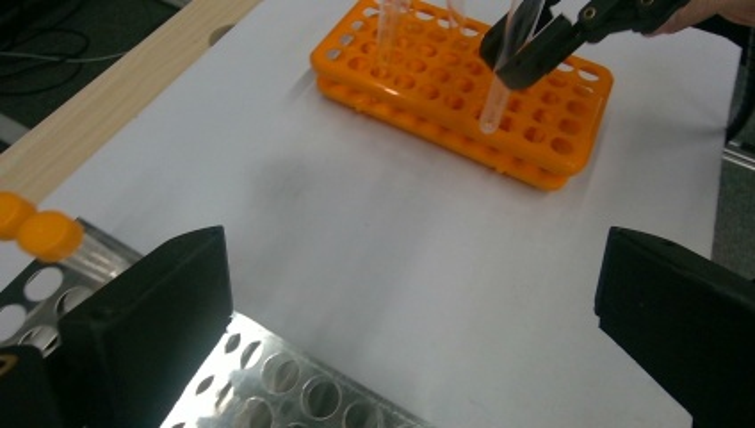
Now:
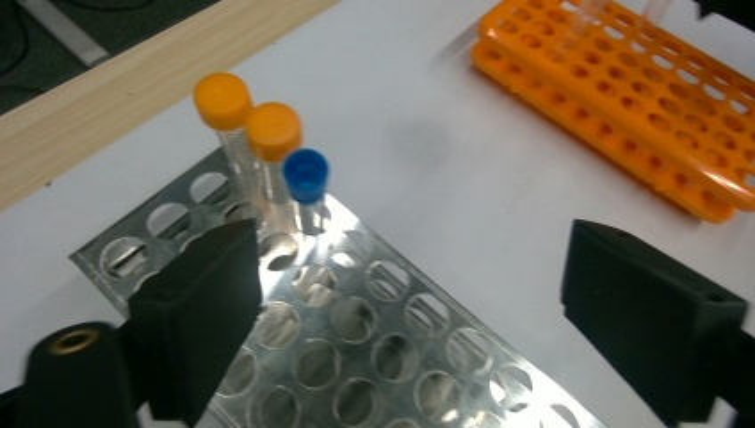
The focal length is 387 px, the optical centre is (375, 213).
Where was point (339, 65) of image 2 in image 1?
[199, 123]
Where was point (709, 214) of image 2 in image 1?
[548, 184]
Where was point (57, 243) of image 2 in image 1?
out of view
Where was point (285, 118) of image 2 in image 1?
[56, 224]
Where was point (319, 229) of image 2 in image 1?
hidden
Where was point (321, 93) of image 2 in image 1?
[184, 155]
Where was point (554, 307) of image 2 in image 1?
[416, 304]
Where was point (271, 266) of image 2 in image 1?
hidden
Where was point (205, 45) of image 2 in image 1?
[77, 132]
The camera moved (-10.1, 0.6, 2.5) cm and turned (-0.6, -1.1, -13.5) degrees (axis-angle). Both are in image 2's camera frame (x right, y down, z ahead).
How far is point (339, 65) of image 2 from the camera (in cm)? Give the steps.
Same point in image 1: (199, 123)
Lens distortion: small
Corrected for the turn = (199, 123) rotated by (0.6, 1.1, 13.5) degrees = (233, 82)
Shift in x = 233 - 339 = -106 px
Pixels from centre = 233 - 375 = -142 px
Depth = (focal length * move right - pixels from centre * move ahead) / shift = (387 * (-10.1) - (-142) * 2.5) / (-106) = (-3908.7 - (-355)) / (-106) = -3553.7 / (-106) = 33.5 cm
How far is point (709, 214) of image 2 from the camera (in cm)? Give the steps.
Same point in image 1: (548, 184)
Lens distortion: small
Corrected for the turn = (548, 184) rotated by (0.6, 1.1, 13.5) degrees = (559, 222)
Shift in x = 559 - 709 = -150 px
Pixels from centre = 559 - 375 = 184 px
Depth = (focal length * move right - pixels from centre * move ahead) / shift = (387 * (-10.1) - 184 * 2.5) / (-150) = (-3908.7 - 460) / (-150) = -4368.7 / (-150) = 29.1 cm
